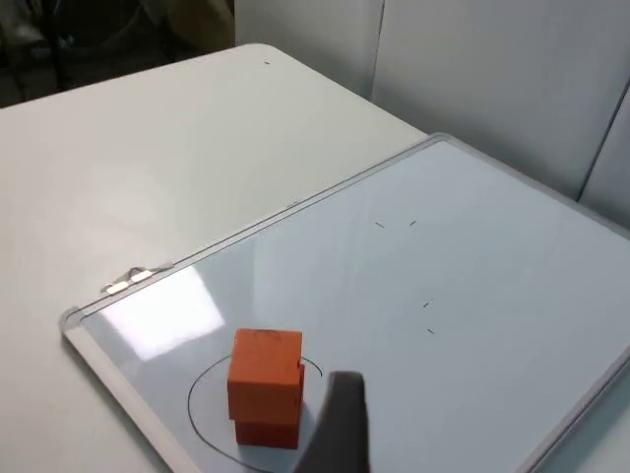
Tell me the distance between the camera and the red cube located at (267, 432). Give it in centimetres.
approximately 46.7 centimetres
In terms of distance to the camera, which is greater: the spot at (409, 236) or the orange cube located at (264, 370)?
the spot at (409, 236)
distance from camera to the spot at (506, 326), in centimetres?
approximately 60.8 centimetres
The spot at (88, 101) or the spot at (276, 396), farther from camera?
the spot at (88, 101)
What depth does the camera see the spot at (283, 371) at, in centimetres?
approximately 41.9 centimetres
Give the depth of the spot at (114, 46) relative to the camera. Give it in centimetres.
approximately 248.6 centimetres
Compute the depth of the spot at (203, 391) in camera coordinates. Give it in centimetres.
approximately 52.1 centimetres
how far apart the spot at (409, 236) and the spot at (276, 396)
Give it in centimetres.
approximately 33.5 centimetres
